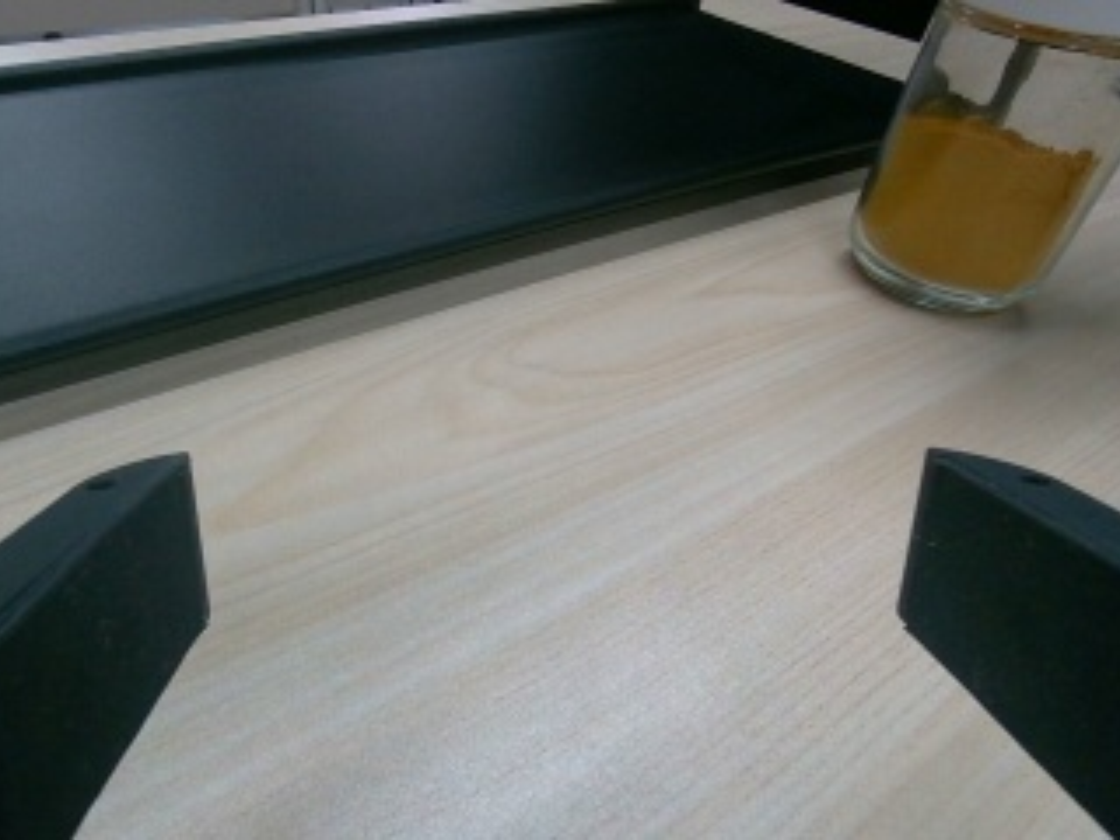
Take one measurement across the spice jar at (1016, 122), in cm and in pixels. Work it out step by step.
Actual span ≈ 5.4 cm
Opposite edges: (918, 60), (1108, 180)
Apparent span = √((1108 − 918)² + (180 − 60)²) = 225 px
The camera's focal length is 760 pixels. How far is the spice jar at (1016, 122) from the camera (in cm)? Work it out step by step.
Distance from the camera = focal length × actual span / apparent span = 760 × 5.4 / 225 = 18.2 cm
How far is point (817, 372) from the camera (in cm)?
18.4
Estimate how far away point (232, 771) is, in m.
0.104
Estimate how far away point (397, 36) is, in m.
0.327
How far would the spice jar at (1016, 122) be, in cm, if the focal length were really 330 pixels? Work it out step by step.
Distance from the camera = focal length × actual span / apparent span = 330 × 5.4 / 225 = 7.9 cm
